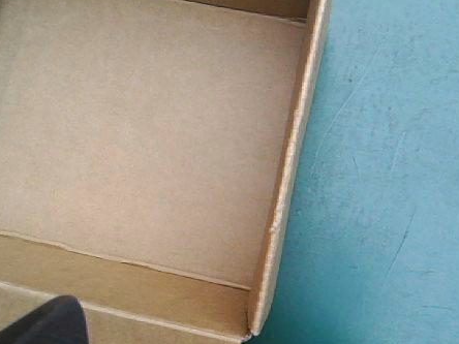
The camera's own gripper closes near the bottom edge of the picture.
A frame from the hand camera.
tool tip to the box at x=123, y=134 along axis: 22.5 cm.
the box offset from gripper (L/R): Left by 10.0 cm.
